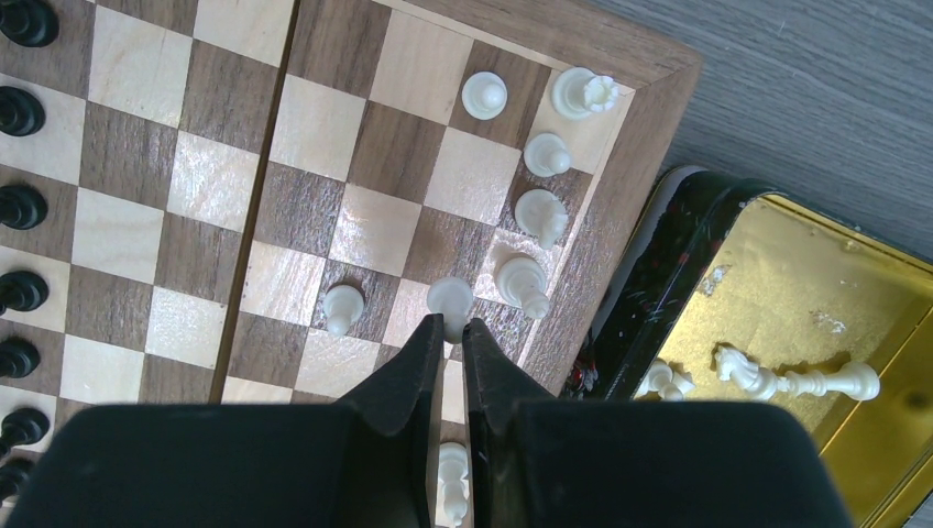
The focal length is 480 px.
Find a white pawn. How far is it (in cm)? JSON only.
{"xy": [519, 279], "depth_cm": 18.4}
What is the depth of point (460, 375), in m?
0.209
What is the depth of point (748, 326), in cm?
24.0
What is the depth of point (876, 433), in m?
0.250
